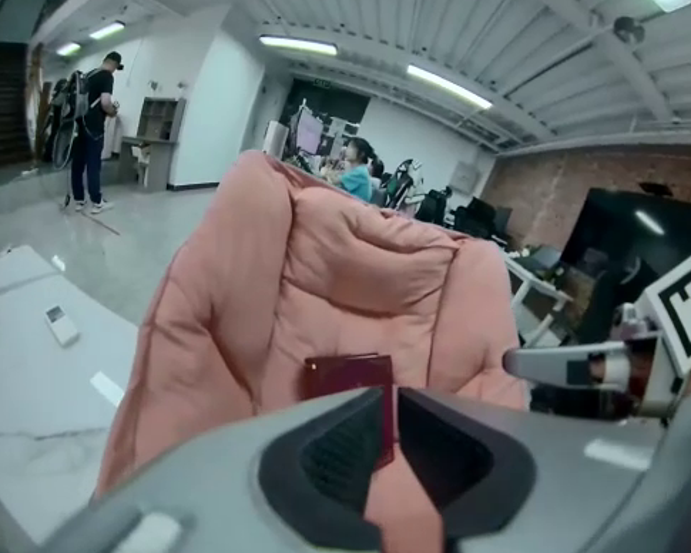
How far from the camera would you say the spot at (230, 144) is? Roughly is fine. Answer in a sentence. The range from the camera to the spot at (230, 144) is 135 inches.
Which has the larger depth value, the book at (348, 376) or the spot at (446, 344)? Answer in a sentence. Of the pair the book at (348, 376) and the spot at (446, 344), the one farther out is the spot at (446, 344).
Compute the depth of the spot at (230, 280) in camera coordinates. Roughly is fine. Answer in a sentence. The spot at (230, 280) has a depth from the camera of 12 inches.
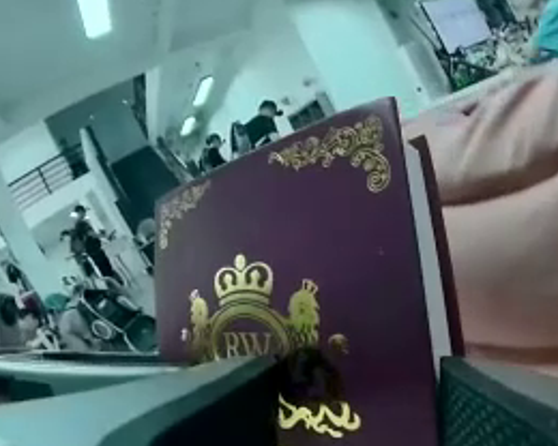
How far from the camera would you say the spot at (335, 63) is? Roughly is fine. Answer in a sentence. The range from the camera to the spot at (335, 63) is 141 inches.
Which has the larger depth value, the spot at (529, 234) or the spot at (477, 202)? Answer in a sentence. Of the pair the spot at (529, 234) and the spot at (477, 202), the one farther out is the spot at (477, 202).
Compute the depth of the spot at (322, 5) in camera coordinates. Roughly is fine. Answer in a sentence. The spot at (322, 5) has a depth from the camera of 139 inches.
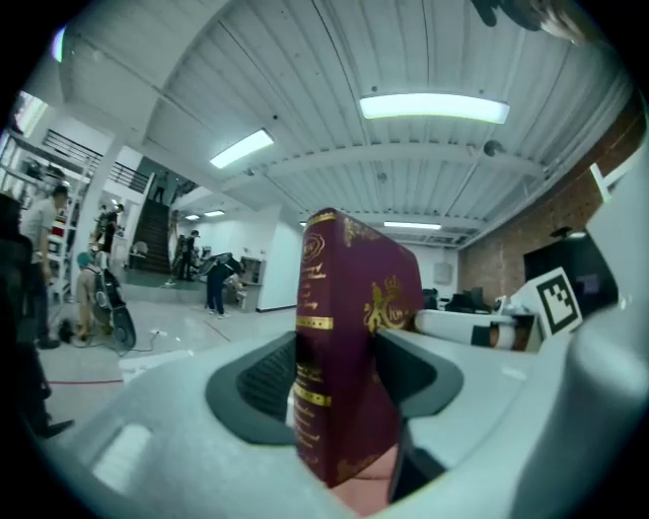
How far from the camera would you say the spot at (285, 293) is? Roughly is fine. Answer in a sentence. The range from the camera to the spot at (285, 293) is 169 inches.
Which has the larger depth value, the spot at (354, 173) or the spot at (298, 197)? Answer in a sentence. Of the pair the spot at (354, 173) and the spot at (298, 197), the one farther out is the spot at (298, 197).
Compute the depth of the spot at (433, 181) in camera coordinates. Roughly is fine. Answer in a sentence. The spot at (433, 181) has a depth from the camera of 83 inches.
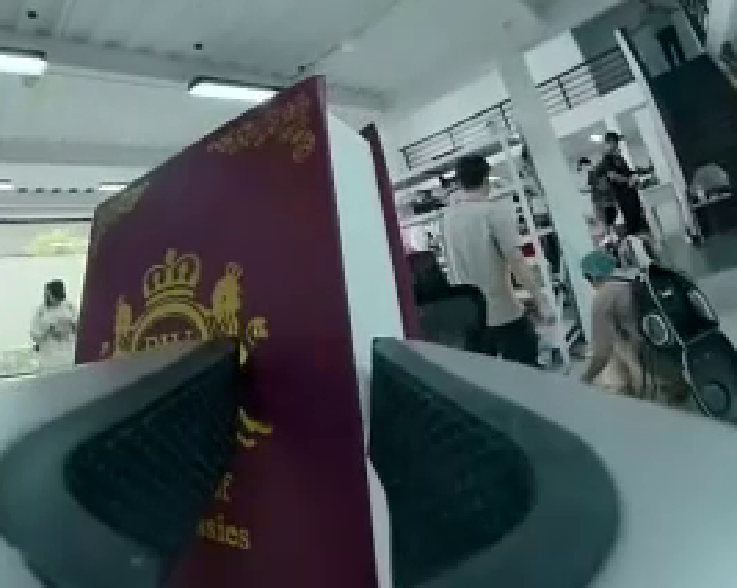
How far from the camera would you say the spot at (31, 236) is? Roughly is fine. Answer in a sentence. The range from the camera to the spot at (31, 236) is 189 inches.
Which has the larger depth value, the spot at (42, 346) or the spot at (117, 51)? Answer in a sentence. Of the pair the spot at (42, 346) and the spot at (117, 51), the one farther out is the spot at (42, 346).
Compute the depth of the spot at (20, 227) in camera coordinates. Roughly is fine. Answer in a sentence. The spot at (20, 227) has a depth from the camera of 184 inches.
